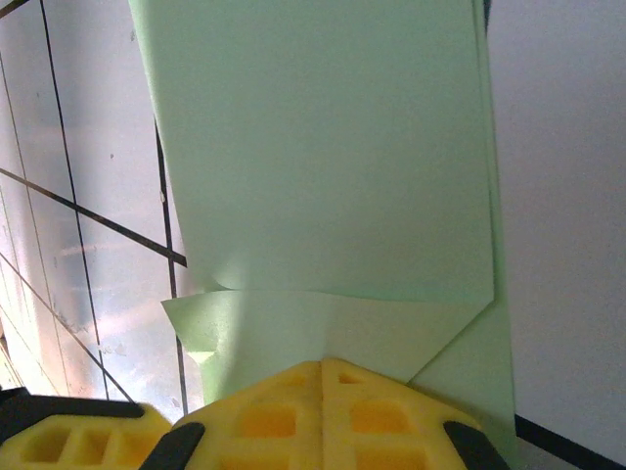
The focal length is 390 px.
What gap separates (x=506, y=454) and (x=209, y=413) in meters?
0.05

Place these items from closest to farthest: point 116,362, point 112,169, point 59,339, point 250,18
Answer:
point 250,18 → point 112,169 → point 116,362 → point 59,339

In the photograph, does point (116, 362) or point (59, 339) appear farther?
point (59, 339)

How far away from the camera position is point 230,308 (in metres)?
0.11

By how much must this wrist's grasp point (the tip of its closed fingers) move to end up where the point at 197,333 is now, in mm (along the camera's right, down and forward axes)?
(-40, -3, 34)

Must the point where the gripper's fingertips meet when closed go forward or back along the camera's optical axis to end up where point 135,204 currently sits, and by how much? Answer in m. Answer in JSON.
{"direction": "forward", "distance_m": 0.057}

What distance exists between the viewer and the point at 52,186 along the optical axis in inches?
8.78

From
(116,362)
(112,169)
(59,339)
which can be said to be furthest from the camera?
(59,339)

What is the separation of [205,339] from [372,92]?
0.09 m

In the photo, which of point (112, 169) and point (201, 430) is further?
point (112, 169)

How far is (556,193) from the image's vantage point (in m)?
0.05

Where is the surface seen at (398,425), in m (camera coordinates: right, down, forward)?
(0.016, 0.034, 0.071)

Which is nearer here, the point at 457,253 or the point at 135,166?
the point at 457,253

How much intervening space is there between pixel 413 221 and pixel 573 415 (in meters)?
0.04

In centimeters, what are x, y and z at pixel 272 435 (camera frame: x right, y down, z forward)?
(-0.8, 3.7, 7.3)

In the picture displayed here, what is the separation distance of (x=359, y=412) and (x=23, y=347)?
51.3 centimetres

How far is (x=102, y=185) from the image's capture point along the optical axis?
17.0cm

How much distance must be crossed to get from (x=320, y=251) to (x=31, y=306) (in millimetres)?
378

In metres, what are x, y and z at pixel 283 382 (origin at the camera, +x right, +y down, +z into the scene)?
(-0.006, 0.029, 0.079)

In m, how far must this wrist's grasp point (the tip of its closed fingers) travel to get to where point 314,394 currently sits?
0.02

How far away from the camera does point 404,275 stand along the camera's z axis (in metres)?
0.07

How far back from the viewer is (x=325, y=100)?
3.06 inches

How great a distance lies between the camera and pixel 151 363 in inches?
6.89

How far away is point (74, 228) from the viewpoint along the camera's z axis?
211 mm

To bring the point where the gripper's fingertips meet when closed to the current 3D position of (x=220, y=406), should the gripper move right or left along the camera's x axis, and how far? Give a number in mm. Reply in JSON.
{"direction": "left", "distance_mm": 19}

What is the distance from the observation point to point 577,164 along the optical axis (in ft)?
0.17

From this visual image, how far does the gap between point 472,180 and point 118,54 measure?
0.13 metres
